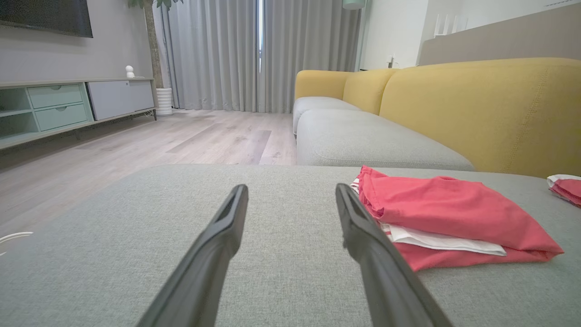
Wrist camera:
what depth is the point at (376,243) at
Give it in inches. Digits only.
2.7
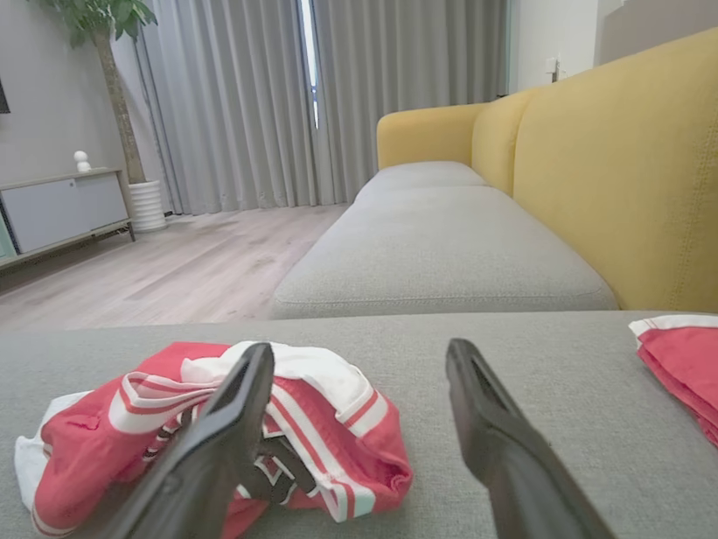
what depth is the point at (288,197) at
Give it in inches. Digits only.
154.0
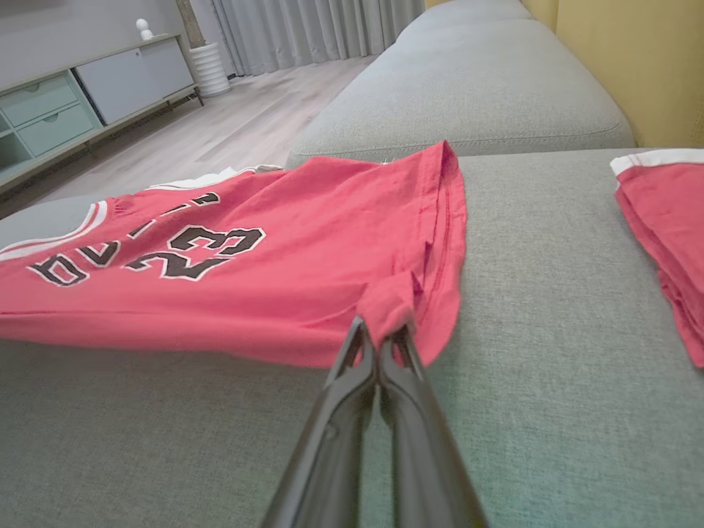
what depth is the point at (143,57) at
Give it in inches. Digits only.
96.6
